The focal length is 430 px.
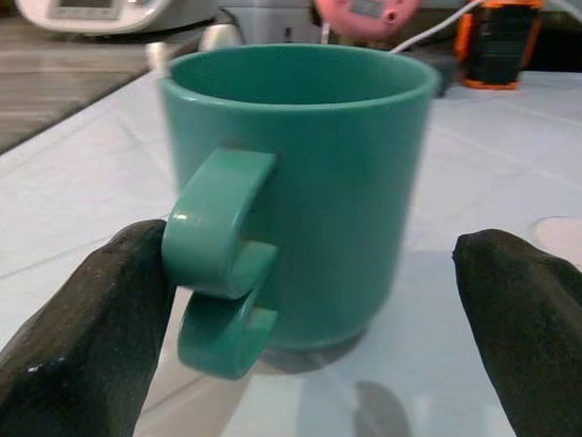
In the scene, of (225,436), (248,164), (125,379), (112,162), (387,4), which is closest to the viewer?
(125,379)

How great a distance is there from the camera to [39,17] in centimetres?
63.6

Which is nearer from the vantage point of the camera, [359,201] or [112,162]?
[359,201]

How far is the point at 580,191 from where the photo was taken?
0.268 meters

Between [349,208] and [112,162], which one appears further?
[112,162]

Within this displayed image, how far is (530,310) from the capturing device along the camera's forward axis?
72mm

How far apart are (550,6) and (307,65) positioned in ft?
1.257

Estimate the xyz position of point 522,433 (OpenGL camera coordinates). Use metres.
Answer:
(0.040, -0.037, -0.074)

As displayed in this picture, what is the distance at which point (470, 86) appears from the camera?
45.6 cm

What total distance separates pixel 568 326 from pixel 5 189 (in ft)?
0.976

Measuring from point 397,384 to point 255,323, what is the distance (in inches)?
2.49

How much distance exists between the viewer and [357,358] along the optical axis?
15.5 centimetres

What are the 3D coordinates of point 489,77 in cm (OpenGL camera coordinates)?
(20.4, 14.5, -44.7)

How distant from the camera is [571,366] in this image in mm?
62

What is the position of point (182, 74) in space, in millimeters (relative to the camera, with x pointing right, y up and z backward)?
(-33, 44, -132)

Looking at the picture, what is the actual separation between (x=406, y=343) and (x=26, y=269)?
0.171 meters

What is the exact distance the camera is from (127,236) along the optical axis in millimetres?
80

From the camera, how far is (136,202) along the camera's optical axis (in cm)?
25.0

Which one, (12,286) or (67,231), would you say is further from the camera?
(67,231)

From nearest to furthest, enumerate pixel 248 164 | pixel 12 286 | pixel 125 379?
1. pixel 125 379
2. pixel 248 164
3. pixel 12 286

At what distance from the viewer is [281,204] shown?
4.02 inches

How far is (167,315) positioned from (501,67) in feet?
1.513

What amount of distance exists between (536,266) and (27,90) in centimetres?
49.0
